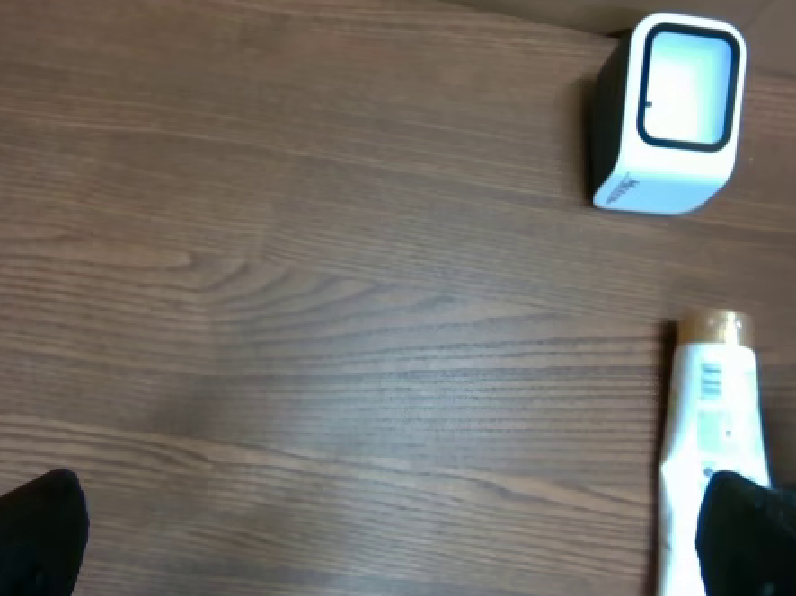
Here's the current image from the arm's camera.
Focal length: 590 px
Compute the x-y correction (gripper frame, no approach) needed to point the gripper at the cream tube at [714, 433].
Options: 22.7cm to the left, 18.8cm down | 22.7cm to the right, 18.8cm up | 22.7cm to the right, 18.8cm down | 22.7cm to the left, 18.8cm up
22.7cm to the right, 18.8cm down
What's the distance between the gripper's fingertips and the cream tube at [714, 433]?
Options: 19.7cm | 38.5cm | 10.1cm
38.5cm
